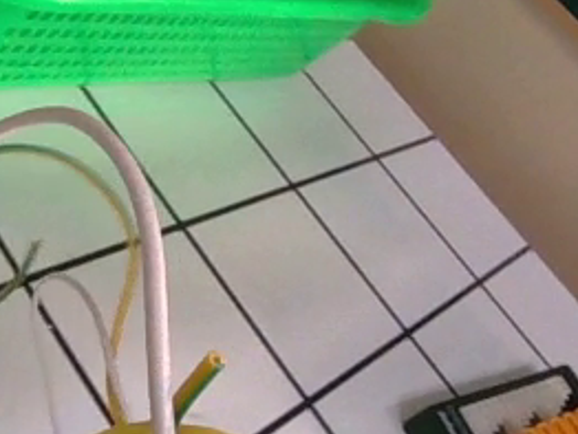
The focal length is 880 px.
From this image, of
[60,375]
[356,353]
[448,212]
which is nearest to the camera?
[60,375]

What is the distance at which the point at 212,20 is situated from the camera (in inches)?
16.27

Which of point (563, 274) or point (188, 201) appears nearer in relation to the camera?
point (188, 201)

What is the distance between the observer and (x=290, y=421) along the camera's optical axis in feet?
1.277

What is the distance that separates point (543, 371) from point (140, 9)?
311 mm

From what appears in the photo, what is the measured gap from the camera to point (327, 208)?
511 mm

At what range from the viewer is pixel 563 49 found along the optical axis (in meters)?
0.671

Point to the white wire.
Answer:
(155,307)

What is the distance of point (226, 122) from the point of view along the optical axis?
0.500m

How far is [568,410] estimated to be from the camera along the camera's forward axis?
1.643 ft

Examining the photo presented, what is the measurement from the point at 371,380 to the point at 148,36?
19.8 cm

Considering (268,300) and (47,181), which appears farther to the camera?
(268,300)

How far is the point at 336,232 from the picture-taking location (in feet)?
1.648

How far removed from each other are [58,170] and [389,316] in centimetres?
19.8

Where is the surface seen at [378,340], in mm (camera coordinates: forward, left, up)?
(465, -44, -63)

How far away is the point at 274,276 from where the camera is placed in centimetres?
44.3

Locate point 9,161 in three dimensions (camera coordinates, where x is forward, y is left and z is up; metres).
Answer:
(0.373, 0.123, 0.024)

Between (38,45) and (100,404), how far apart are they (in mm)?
152
